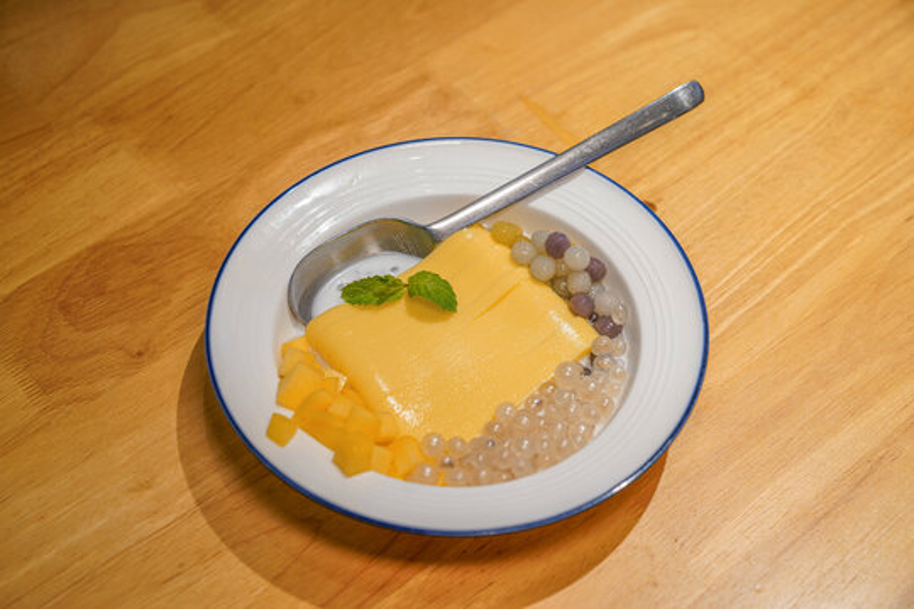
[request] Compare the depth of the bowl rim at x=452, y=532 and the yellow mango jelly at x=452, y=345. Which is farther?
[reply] The yellow mango jelly.
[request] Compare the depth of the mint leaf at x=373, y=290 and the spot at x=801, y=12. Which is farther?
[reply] The spot at x=801, y=12.
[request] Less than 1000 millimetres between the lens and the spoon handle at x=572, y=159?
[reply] Yes.
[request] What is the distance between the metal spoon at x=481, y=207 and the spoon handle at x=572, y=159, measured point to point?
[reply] 47 millimetres.
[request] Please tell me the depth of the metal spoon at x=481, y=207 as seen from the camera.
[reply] 499 millimetres.
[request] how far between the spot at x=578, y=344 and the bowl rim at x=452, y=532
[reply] 112 millimetres.
